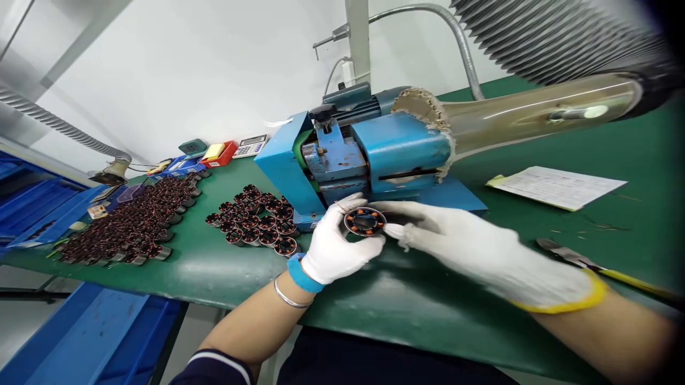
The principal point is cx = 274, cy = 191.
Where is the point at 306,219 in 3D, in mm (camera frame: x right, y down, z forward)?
(61, 70, 321)

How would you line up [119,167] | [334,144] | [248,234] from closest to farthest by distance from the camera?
[334,144] < [248,234] < [119,167]

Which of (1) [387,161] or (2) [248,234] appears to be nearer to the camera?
(1) [387,161]

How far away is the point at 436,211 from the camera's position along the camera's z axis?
0.578 ft

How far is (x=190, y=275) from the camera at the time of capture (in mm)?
400

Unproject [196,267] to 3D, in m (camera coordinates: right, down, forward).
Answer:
(-0.188, 0.244, 0.410)

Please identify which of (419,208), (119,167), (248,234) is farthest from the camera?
(119,167)

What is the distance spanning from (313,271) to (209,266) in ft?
0.967

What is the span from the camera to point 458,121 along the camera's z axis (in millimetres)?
190

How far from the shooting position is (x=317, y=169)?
221mm

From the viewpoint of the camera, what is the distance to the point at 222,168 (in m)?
0.824

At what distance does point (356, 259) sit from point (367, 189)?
0.427 ft

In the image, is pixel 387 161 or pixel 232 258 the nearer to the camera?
pixel 387 161

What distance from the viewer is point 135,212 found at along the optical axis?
0.724 m

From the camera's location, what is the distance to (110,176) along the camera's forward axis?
2.977 feet

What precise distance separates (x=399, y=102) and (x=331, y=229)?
0.271m

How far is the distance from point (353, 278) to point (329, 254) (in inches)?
8.58

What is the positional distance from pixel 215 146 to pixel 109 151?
648mm

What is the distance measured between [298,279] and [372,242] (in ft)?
0.363

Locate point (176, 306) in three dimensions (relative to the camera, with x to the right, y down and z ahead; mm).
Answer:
(-280, 438, 485)

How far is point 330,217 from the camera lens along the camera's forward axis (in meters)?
0.213

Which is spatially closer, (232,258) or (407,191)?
(407,191)

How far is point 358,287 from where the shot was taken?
0.340m
